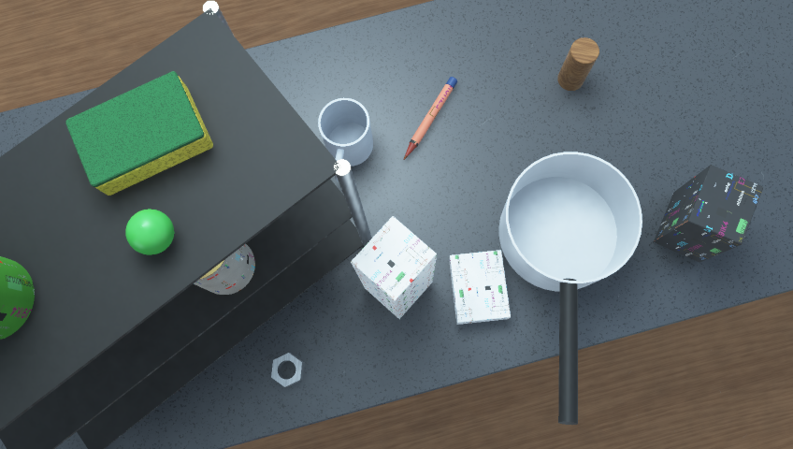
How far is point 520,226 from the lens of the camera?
953mm

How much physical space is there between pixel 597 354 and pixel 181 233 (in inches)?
54.69

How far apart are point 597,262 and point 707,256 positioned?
14.0 centimetres

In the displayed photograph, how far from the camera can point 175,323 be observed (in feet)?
2.52

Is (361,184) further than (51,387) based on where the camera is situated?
Yes

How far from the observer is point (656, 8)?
1026 mm

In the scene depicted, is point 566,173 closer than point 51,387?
No

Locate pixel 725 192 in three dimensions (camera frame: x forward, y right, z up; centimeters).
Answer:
(83.1, 39.8, 3.9)

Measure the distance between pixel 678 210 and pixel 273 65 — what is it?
606 mm

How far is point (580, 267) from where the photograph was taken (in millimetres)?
938

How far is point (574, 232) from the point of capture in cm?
94.9

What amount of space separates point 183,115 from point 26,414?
39.8cm

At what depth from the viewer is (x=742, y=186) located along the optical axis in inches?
32.74

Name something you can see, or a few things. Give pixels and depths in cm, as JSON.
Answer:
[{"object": "cylinder", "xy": [578, 64], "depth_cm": 92.0}, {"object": "mug", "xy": [346, 129], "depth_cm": 99.2}]

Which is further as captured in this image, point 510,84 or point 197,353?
point 510,84

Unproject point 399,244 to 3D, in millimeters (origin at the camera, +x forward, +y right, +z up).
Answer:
(740, 4, -22)

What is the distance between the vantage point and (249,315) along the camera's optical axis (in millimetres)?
933

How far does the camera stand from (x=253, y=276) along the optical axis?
77.6 cm
